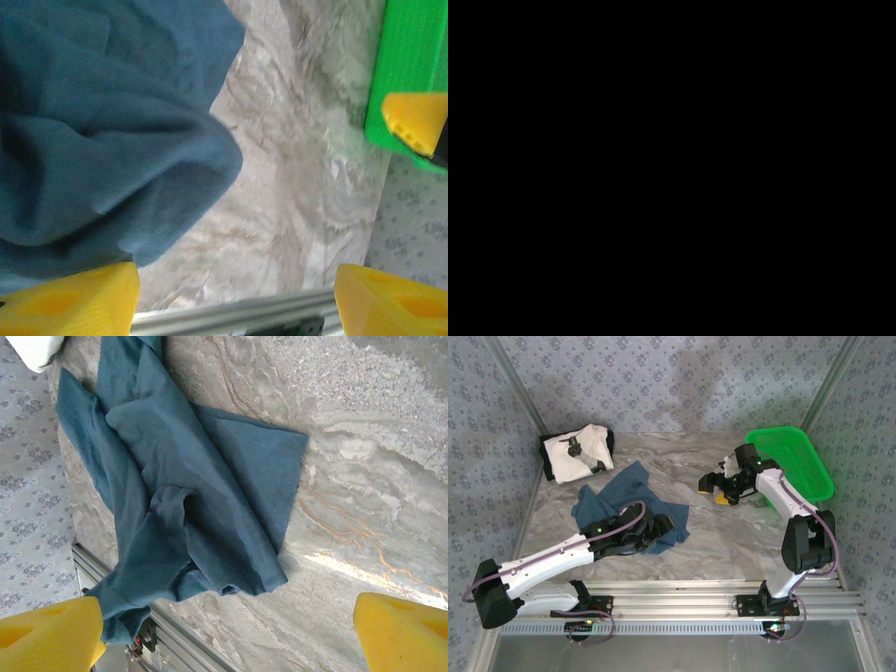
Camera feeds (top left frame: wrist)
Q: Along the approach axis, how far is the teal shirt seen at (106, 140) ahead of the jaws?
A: About 43mm
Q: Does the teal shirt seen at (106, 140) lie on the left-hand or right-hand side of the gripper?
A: Left
